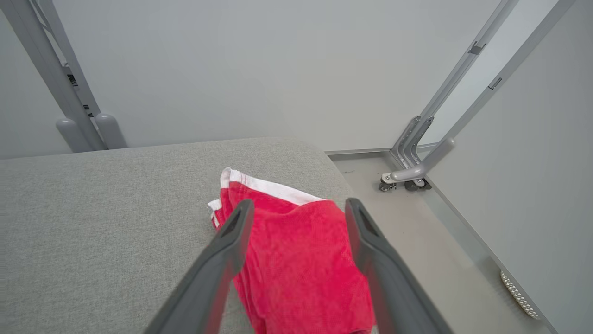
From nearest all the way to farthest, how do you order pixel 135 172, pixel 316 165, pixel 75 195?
pixel 75 195 → pixel 135 172 → pixel 316 165

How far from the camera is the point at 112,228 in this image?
21.8 cm

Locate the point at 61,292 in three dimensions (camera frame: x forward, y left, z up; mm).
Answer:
(176, 190, -87)

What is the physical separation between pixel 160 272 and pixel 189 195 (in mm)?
88

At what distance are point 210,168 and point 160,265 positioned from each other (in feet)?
0.429

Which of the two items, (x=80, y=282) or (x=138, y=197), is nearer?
(x=80, y=282)

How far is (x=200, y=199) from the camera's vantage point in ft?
0.855

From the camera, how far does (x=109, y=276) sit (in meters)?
0.191

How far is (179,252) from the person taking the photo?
21.7 cm

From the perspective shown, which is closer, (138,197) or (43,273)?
(43,273)

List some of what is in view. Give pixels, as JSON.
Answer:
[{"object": "garment", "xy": [296, 264]}]

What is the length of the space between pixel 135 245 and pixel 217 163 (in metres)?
0.135

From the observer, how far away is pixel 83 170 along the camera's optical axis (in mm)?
257

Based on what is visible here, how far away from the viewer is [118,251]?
0.675 feet

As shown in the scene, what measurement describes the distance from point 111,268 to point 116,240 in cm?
2.8

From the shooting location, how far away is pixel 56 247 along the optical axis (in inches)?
7.74

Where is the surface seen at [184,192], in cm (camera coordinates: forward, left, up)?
(26.2, 12.7, -0.8)

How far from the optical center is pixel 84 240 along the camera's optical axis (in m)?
0.206
